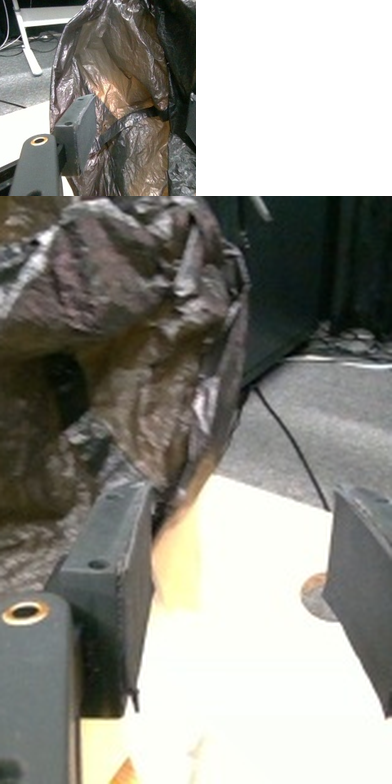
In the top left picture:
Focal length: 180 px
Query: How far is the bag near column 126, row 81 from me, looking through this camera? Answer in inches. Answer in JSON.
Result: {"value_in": 5.1}
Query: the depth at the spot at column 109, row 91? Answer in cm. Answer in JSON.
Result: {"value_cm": 13.0}
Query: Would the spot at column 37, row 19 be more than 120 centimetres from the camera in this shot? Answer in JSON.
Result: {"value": true}
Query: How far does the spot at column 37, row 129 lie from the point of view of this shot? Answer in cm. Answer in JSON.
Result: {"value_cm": 38.6}
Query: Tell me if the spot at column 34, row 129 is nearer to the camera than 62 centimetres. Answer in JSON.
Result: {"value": true}
